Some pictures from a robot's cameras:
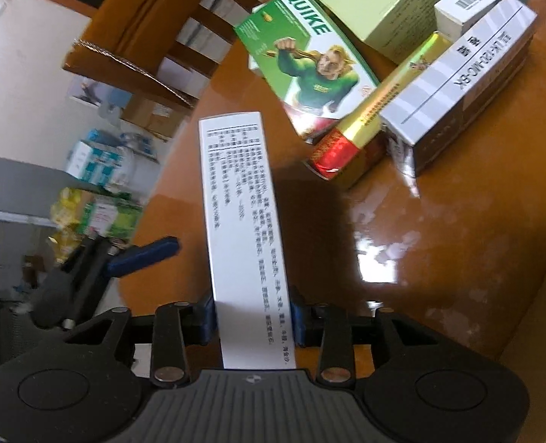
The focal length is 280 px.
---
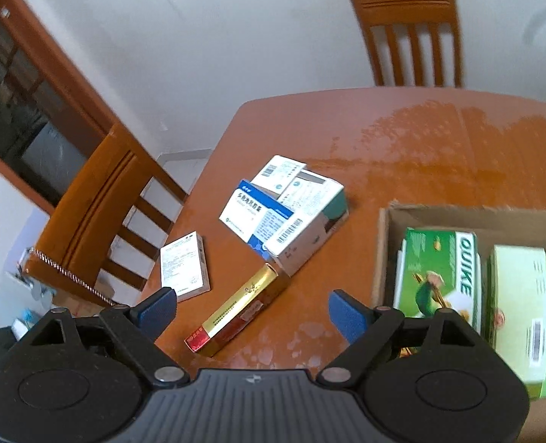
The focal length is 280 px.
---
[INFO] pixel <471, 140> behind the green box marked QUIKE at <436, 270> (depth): 6.0in
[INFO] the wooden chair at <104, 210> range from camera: 21.4in
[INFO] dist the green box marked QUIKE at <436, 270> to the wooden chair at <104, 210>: 24.1in
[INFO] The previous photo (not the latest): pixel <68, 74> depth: 40.5in
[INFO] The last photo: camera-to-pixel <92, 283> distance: 19.6in
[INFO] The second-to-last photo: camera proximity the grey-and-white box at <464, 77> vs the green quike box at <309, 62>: the grey-and-white box
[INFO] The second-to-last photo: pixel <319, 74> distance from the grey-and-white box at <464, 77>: 4.1in
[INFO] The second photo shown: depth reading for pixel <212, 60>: 46.5in
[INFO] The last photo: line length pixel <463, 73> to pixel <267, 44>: 32.5in
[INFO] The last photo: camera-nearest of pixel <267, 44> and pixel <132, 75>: pixel <267, 44>
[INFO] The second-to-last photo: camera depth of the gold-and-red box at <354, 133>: 6.2in
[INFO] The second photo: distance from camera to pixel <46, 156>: 74.8in
